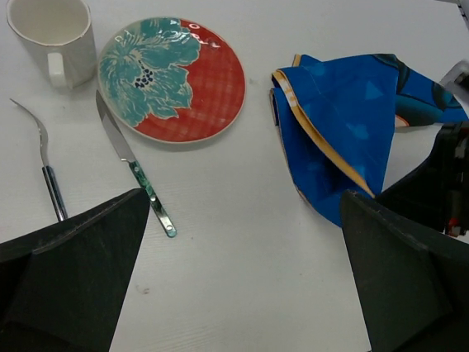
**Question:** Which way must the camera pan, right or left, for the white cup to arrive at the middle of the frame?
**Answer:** Left.

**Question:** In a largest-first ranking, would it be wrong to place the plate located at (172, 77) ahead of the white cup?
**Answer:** No.

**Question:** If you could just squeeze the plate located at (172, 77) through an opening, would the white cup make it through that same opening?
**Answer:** Yes.

